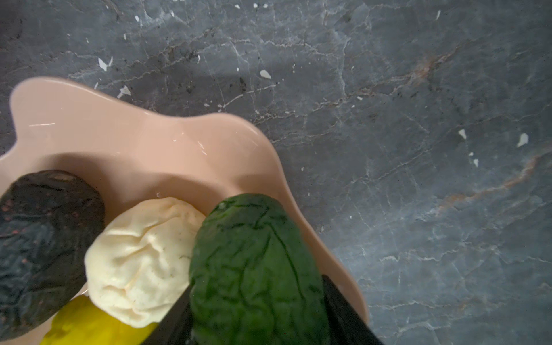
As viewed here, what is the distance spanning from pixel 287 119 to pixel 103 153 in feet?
0.40

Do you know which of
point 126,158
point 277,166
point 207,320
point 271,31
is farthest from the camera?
point 271,31

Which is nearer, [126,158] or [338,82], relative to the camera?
[126,158]

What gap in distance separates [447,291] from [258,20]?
0.26 metres

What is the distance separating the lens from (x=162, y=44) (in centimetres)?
14.9

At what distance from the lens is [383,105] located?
5.93 inches

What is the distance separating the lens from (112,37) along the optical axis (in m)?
0.15

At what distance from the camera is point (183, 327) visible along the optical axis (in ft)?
0.21

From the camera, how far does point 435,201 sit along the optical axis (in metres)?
0.16

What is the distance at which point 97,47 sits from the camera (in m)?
0.15

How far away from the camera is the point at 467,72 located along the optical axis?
0.484 ft

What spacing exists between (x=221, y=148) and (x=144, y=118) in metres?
0.04

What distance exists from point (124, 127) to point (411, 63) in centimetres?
20.1

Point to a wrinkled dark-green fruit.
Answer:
[254, 262]

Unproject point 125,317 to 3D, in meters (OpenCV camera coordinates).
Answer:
(-0.072, 0.071, 0.101)

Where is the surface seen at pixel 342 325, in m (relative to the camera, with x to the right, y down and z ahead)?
(0.026, 0.046, 0.063)

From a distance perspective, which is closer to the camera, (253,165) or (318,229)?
(253,165)

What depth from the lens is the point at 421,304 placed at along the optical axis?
0.17m
